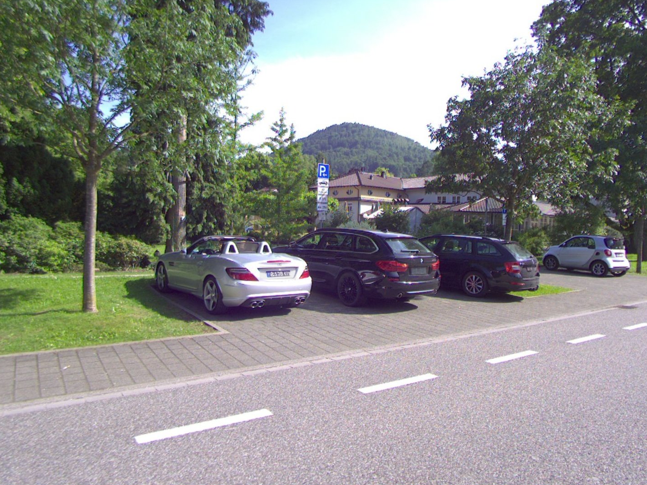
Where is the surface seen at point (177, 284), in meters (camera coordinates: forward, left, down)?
(8.70, 2.88, 0.79)

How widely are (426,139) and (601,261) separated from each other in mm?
8995

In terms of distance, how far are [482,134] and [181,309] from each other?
8.59 m

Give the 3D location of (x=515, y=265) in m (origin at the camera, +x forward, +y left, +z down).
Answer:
(10.62, -4.45, 0.51)

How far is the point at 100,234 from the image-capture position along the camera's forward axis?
16590mm

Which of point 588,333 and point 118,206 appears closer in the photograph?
point 588,333

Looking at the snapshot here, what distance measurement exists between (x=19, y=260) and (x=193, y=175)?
7660 mm

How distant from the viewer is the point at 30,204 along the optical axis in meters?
18.0

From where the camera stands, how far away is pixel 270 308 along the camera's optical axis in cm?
789

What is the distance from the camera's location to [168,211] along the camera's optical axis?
19.5 meters

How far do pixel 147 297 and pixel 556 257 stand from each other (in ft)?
55.3

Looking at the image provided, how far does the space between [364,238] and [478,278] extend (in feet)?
11.2

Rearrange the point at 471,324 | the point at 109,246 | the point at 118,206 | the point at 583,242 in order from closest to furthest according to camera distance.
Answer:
the point at 471,324
the point at 109,246
the point at 583,242
the point at 118,206

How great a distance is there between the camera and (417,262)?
28.6ft

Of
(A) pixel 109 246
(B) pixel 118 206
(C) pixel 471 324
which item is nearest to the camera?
(C) pixel 471 324

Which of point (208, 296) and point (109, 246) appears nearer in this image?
point (208, 296)

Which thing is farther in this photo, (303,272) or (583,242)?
(583,242)

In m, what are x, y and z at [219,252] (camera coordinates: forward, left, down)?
(7.79, 1.83, 0.16)

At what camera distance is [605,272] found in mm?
18268

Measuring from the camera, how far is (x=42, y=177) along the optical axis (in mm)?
18780

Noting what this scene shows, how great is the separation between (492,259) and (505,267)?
1.20 ft

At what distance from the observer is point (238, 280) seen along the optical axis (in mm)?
7160

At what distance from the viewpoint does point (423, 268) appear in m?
8.91
